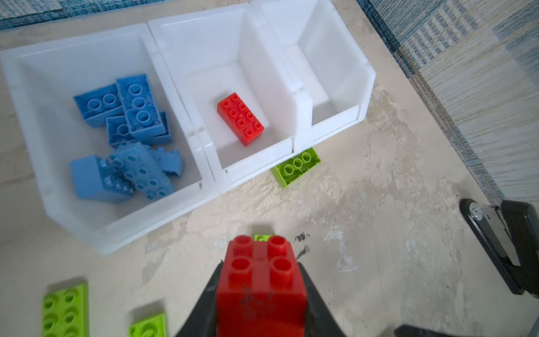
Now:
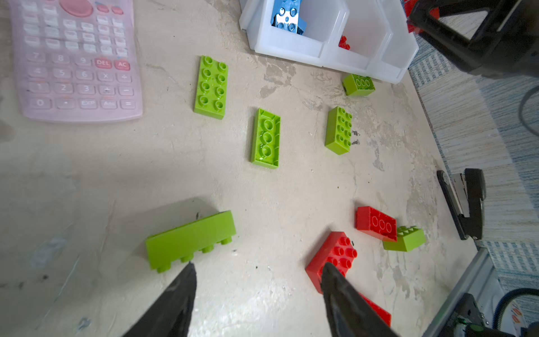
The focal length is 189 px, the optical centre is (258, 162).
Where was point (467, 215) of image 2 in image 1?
[517, 263]
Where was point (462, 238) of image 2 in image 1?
[515, 291]
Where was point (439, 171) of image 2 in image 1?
[463, 201]
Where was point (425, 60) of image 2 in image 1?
[420, 30]
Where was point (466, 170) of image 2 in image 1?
[503, 204]
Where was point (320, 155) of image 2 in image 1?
hidden
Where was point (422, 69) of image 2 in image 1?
[418, 43]
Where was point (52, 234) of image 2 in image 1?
out of view
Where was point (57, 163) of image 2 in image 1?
out of view
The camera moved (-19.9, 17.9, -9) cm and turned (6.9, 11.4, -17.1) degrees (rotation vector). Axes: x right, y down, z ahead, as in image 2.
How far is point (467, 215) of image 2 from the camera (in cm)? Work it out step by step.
Match in image 1: (517, 263)
Lens distortion: small, but non-square pixels can throw off triangulation
Depth ≈ 42.8 cm
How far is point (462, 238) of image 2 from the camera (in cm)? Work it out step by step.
Match in image 1: (515, 291)
Lens distortion: small, but non-square pixels can throw off triangulation
Depth ≈ 43.3 cm
